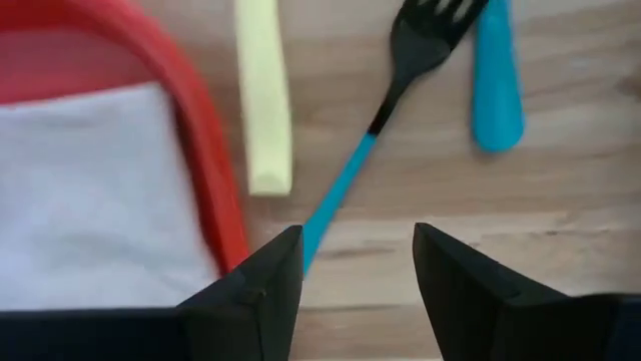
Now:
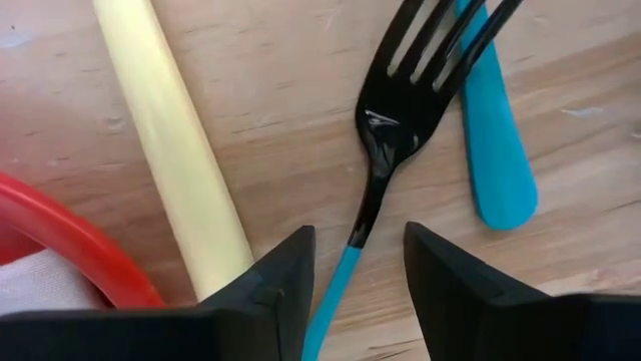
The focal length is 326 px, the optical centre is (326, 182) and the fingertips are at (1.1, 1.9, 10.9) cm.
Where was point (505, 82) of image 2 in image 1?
[513, 25]
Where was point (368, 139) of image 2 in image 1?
[396, 53]
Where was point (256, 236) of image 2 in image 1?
[298, 119]
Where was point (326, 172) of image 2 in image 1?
[359, 75]
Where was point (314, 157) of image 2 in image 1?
[353, 60]
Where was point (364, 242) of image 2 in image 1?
[375, 138]
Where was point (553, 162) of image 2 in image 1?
[542, 104]
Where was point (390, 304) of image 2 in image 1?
[389, 203]
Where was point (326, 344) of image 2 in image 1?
[330, 229]
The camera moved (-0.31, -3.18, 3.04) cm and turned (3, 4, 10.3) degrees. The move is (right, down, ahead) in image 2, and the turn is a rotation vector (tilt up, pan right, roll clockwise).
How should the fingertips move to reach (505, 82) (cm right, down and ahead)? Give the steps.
Match in image 1: (513, 25)
Lens distortion: small
With the camera's turn undone = (513, 25) rotated by (-3, -4, -10.3) degrees = (452, 23)
Shift in y = 23 - 82 = -59 px
Pixels from centre = 23 - 182 = -159 px
Depth = (focal length * move down - pixels from centre * move ahead) / shift = (326 * (-3.18) - (-159) * 3.04) / (-59) = (-1036.68 - (-483.36)) / (-59) = -553.32 / (-59) = 9.4 cm
Right of the camera = (x - centre x) * depth / focal length = (505 - 326) * 9.4 / 326 = 5.2 cm
Down from the camera = (y - centre y) * depth / focal length = (82 - 182) * 9.4 / 326 = -2.9 cm
From the fingertips = (right, down, depth) - fingertips = (5.2, -2.9, 9.4) - (1.1, 1.9, 10.9) = (4.1, -4.8, -1.5) cm
Between the fingers? no
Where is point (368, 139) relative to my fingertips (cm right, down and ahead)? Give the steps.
Match in image 1: (396, 53)
Lens distortion: small
With the camera's turn undone = (396, 53) rotated by (-3, -4, -10.3) degrees = (350, 65)
Shift in y = 65 - 139 = -74 px
Pixels from centre = 65 - 182 = -117 px
Depth = (focal length * move down - pixels from centre * move ahead) / shift = (326 * (-3.18) - (-117) * 3.04) / (-74) = (-1036.68 - (-355.68)) / (-74) = -681 / (-74) = 9.2 cm
Right of the camera = (x - centre x) * depth / focal length = (368 - 326) * 9.2 / 326 = 1.2 cm
Down from the camera = (y - centre y) * depth / focal length = (139 - 182) * 9.2 / 326 = -1.2 cm
From the fingertips = (right, down, depth) - fingertips = (1.2, -1.2, 9.2) - (1.1, 1.9, 10.9) = (0.1, -3.1, -1.7) cm
Between the fingers? no
